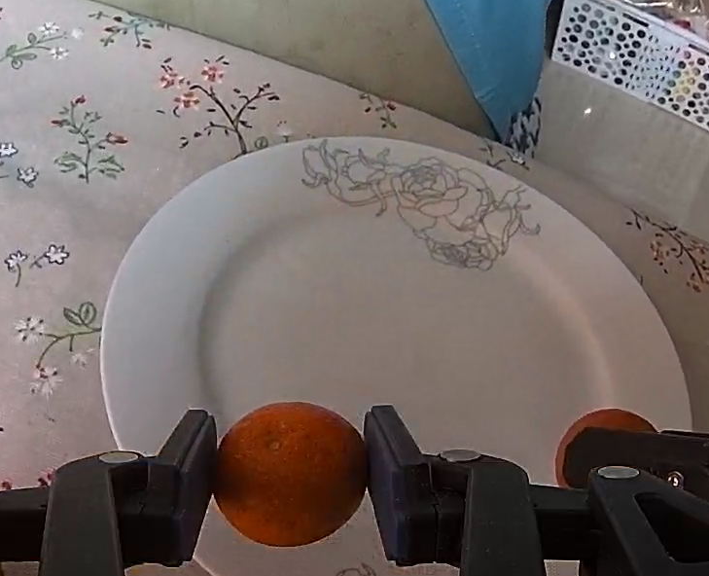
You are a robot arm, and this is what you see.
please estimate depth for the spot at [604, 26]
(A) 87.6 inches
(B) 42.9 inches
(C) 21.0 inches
(B)
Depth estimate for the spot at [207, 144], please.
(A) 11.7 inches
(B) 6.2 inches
(A)
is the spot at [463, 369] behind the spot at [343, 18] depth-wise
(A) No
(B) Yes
(A)
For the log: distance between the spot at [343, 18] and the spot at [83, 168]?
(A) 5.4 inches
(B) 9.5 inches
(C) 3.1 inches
(A)
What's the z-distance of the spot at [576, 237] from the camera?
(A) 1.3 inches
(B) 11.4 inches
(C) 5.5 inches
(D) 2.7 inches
(B)
